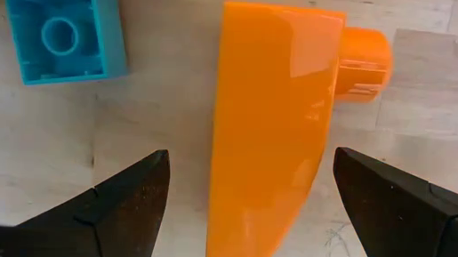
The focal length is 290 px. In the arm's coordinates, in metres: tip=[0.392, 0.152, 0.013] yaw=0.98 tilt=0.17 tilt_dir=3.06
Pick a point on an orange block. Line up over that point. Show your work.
Orange block: at (299, 60)
Going straight down, the gripper lands at: (260, 166)
Gap right in the image ~ 0.011 m
Gap up in the image ~ 0.039 m
Image right, in the arm's axes = (cos(yaw), sin(yaw)) = (cos(0.98), sin(0.98)) = (0.557, 0.830)
Image up, in the arm's axes = (-sin(yaw), cos(yaw)) = (-0.830, 0.557)
Move = gap right * image right + gap up * image up = 0.011 * (0.557, 0.830) + 0.039 * (-0.830, 0.557) = (-0.026, 0.031) m
New position = tip + move = (0.392, 0.152) + (-0.026, 0.031) = (0.366, 0.183) m
Distance to move = sqrt((-0.026)**2 + 0.031**2) = 0.040 m
Already lined up (within 0.02 m)? 0.040 >= 0.02, so no
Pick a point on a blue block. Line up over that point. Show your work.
Blue block: at (64, 18)
Going straight down, the gripper lands at: (260, 166)
Gap right in the image ~ -0.070 m
Gap up in the image ~ 0.054 m
Image right, in the arm's axes = (cos(yaw), sin(yaw)) = (cos(0.98), sin(0.98)) = (0.557, 0.830)
Image up, in the arm's axes = (-sin(yaw), cos(yaw)) = (-0.830, 0.557)
Move = gap right * image right + gap up * image up = -0.070 * (0.557, 0.830) + 0.054 * (-0.830, 0.557) = (-0.084, -0.028) m
New position = tip + move = (0.392, 0.152) + (-0.084, -0.028) = (0.308, 0.124) m
Distance to move = sqrt((-0.084)**2 + (-0.028)**2) = 0.089 m
Already lined up (within 0.02 m)? 0.089 >= 0.02, so no
